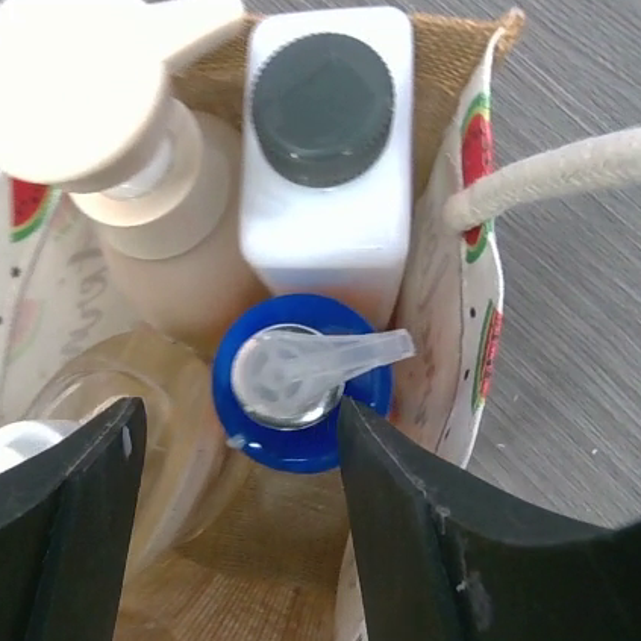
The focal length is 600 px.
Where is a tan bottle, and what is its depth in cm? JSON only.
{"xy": [68, 106], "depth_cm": 12.5}
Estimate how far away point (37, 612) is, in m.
0.078
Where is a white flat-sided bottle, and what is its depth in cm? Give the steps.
Position in the image: (325, 206)
Edge pixels: (243, 166), (412, 168)
Size in pixels = √((412 - 243)² + (168 - 166)²) = 169 px
Real size ≈ 4.4 cm
Depth = focal length × real size / size in pixels = 600 × 4.4 / 169 = 15.6 cm
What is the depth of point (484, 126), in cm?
16.3
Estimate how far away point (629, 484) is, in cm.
27.8
